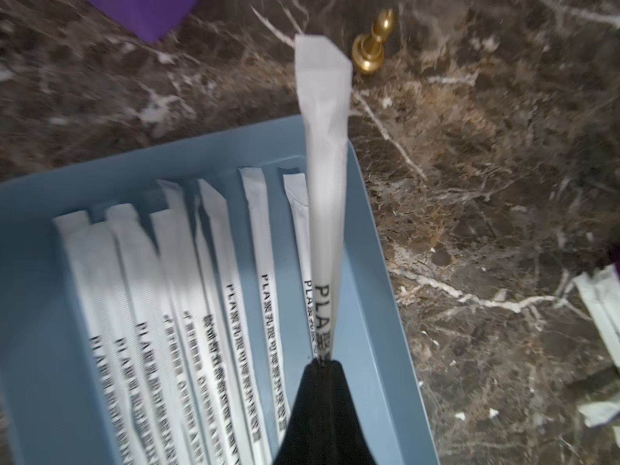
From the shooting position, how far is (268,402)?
165 millimetres

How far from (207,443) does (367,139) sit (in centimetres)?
21.0

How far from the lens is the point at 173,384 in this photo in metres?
0.156

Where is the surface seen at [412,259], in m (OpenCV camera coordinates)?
(0.077, 0.019, 0.193)

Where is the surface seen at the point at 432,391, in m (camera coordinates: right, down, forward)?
(0.090, 0.109, 0.192)

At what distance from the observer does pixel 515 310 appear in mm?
206

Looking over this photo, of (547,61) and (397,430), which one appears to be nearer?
(397,430)

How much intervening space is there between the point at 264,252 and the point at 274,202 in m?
0.031

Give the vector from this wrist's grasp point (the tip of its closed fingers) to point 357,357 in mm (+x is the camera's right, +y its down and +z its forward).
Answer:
(30, 31, 81)

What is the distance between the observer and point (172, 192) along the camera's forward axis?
0.519 ft

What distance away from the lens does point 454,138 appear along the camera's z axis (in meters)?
0.203

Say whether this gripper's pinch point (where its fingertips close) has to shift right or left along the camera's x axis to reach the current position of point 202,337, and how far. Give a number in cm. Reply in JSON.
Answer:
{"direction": "left", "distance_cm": 6.6}

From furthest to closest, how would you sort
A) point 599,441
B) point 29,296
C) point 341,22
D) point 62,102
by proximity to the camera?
point 599,441, point 341,22, point 62,102, point 29,296

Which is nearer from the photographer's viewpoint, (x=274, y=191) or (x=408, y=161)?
(x=274, y=191)

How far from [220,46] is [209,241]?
126mm

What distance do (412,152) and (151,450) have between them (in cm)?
24.6

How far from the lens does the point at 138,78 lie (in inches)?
6.64

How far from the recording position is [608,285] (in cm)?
21.2

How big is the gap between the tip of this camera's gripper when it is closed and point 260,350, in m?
0.079

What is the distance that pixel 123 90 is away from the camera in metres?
0.167

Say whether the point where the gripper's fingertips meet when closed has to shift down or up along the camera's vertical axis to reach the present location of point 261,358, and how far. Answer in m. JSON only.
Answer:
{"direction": "down", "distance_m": 0.025}

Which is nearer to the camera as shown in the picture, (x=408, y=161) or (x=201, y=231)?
(x=201, y=231)

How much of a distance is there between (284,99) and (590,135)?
0.896 feet

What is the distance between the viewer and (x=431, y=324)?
7.62 inches

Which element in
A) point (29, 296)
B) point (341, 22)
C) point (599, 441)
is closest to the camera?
point (29, 296)

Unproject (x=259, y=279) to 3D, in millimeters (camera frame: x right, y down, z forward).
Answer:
(-32, 28, 166)

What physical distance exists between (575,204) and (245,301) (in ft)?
0.930
